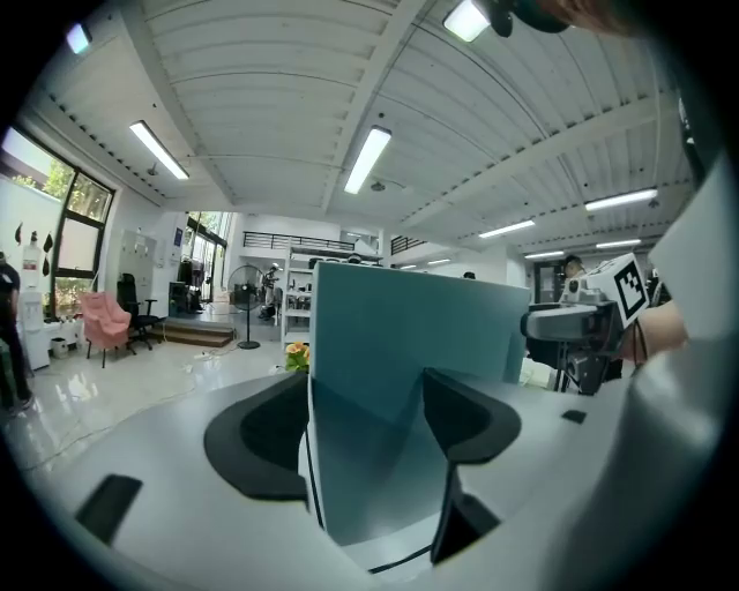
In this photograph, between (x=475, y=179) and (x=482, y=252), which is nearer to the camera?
(x=475, y=179)

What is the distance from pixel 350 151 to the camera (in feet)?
6.199

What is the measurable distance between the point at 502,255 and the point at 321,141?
528.0 cm

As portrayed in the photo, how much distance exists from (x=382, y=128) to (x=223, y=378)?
3136 mm

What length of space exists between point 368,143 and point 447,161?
1205mm

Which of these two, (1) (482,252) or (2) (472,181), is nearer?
(2) (472,181)

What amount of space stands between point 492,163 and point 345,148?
1.913 m

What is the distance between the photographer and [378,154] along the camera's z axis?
151.9 cm

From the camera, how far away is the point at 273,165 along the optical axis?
2068 mm

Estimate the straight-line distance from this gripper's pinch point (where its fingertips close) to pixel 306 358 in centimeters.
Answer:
37.4

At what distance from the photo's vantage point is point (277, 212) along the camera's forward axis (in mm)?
3193

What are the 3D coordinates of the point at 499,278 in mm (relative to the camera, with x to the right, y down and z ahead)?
(3896, -308, 4364)

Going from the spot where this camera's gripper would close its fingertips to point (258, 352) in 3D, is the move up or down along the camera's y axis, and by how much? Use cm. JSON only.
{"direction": "down", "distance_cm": 98.0}

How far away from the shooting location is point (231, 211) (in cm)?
298.1

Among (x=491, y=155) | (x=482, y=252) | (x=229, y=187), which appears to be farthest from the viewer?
(x=482, y=252)

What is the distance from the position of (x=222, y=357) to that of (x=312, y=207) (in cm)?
323.5

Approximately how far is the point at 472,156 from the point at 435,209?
131.8 cm

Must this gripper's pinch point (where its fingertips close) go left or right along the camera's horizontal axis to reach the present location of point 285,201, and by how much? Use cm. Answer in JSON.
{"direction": "left", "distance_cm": 166.3}

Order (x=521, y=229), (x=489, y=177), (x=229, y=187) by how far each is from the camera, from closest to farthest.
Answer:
(x=489, y=177) < (x=229, y=187) < (x=521, y=229)

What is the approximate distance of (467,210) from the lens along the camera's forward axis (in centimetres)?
307.6

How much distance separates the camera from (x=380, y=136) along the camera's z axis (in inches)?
50.45

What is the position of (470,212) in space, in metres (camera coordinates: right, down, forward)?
(2.169, -1.591, 3.136)

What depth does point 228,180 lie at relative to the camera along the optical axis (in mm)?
2238

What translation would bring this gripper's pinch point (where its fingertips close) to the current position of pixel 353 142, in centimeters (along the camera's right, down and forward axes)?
(-15.5, -182.4, 161.7)

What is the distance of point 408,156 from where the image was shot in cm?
190.9

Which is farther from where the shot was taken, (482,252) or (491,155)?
(482,252)

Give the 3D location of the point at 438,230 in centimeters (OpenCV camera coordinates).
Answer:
(191.6, -157.4, 430.9)
